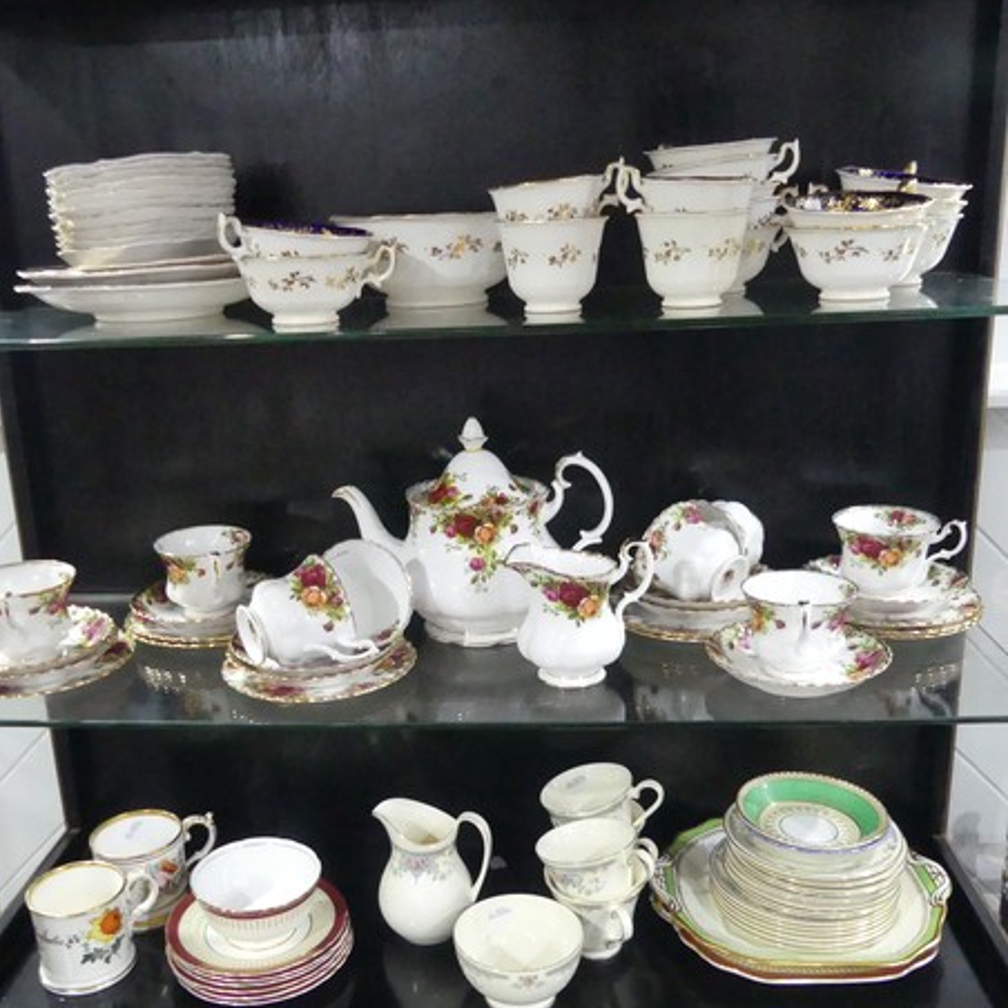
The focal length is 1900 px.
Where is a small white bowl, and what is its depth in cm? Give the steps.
Pixel: (438, 257)
Opposite edges: (331, 221), (502, 268)
Size in pixels = √((502 − 331)² + (268 − 221)²) = 177 px
Actual size ≈ 14.6 cm
Distance = focal length × actual size / size in pixels = 1900 × 14.6 / 177 = 156.7 cm
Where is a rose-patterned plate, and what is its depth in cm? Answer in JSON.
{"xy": [36, 679], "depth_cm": 163.7}
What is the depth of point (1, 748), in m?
2.05
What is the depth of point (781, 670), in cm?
157.4
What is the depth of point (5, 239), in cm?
171.5
